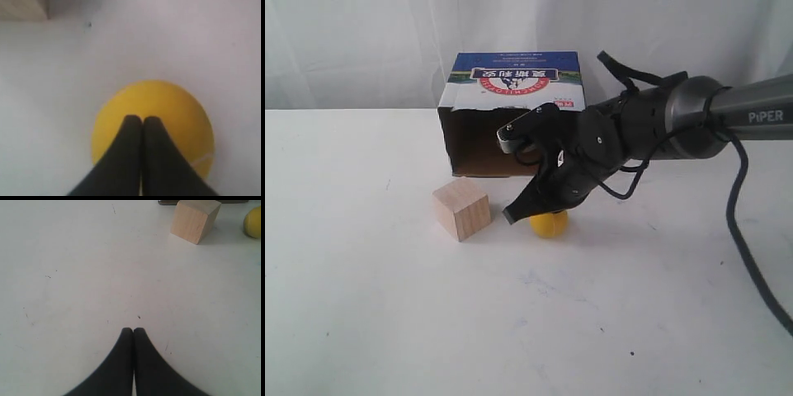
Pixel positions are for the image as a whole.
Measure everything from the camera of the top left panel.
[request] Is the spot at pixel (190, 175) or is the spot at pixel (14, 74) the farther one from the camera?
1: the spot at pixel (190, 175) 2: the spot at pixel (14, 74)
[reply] 2: the spot at pixel (14, 74)
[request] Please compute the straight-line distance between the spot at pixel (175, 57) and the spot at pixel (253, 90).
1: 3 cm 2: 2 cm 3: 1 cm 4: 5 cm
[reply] 4: 5 cm
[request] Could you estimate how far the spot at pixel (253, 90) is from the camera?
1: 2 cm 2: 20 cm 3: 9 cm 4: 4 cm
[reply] 2: 20 cm
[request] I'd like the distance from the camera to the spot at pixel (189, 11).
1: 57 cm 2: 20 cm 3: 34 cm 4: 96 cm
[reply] 2: 20 cm
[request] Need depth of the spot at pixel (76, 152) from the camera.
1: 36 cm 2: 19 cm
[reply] 2: 19 cm
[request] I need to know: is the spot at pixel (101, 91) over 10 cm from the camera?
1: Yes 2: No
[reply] 1: Yes
